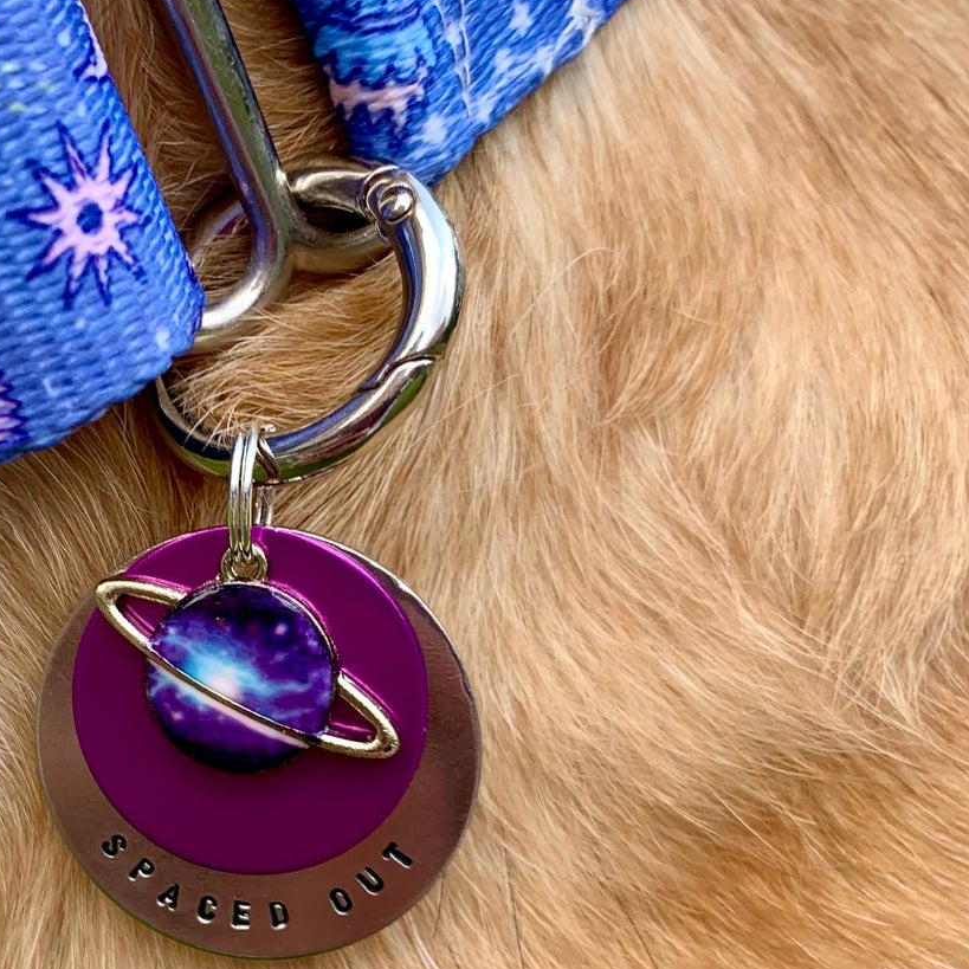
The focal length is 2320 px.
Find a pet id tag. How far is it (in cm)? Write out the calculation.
Position in the image: (258, 737)
Endpoints: (144, 553), (372, 932)
Size in pixels = √((372 − 144)² + (932 − 553)²) = 442 px
True size ≈ 3.3 cm
Depth = focal length × true size ÷ size in pixels = 2320 × 3.3 ÷ 442 = 17.3 cm
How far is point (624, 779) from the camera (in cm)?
17.8
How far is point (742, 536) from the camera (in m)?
0.180
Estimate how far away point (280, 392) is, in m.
0.176
